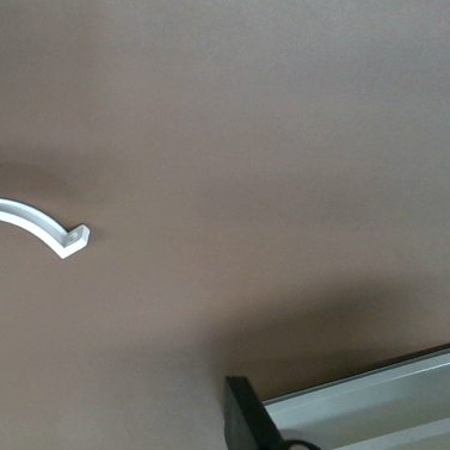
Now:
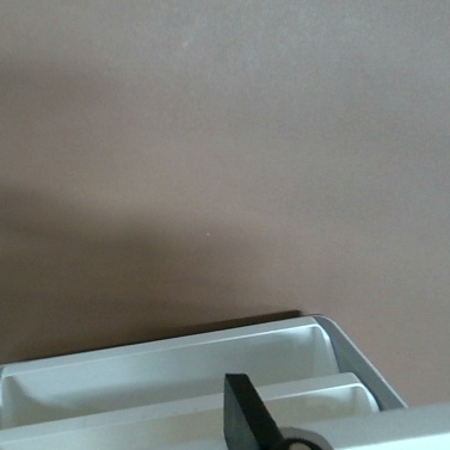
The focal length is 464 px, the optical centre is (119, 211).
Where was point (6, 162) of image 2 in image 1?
[240, 283]
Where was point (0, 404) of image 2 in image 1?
hidden
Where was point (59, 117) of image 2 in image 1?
[278, 247]
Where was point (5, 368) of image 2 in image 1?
hidden
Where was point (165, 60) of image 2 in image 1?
[356, 196]
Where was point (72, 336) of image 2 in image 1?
[285, 386]
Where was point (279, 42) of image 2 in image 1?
[442, 167]
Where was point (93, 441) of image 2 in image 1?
out of view
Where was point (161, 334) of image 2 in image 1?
[352, 375]
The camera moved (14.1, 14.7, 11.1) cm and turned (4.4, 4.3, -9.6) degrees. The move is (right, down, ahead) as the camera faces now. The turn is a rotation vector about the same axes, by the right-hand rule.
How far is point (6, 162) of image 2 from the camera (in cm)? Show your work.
In image 1: (240, 283)
Lens distortion: small
Corrected for the turn = (240, 283) rotated by (-4.4, -4.3, 9.6) degrees = (189, 335)
Disparity in x = 189 − 6 = 183 px
Pixels from centre = 189 − 119 = 70 px
Depth = (focal length × move right − pixels from centre × move ahead) ÷ disparity = (464 × 14.1 − 70 × 11.1) ÷ 183 = (6542.4 − 777) ÷ 183 = 5765.4 ÷ 183 = 31.5 cm
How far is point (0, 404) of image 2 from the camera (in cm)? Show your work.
In image 1: hidden, so can't triangulate
Depth ≈ 34.2 cm
